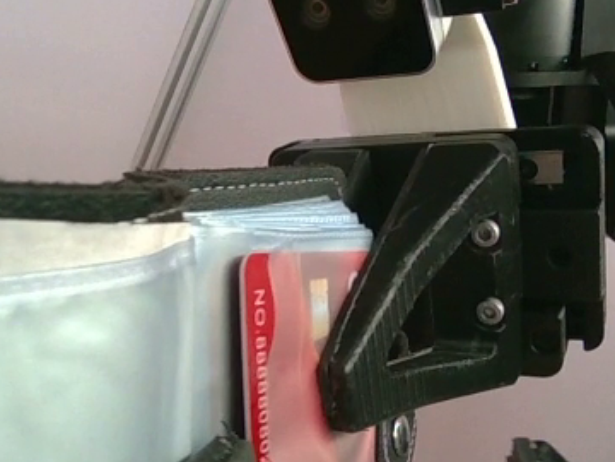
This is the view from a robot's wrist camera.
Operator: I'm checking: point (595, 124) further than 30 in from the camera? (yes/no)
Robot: No.
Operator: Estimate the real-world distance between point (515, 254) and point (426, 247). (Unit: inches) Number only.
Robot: 1.7
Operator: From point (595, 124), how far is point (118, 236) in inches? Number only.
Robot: 9.1
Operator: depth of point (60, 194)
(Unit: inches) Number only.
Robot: 2.7
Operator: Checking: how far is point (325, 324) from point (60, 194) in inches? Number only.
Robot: 2.5
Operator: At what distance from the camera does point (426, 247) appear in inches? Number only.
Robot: 5.7
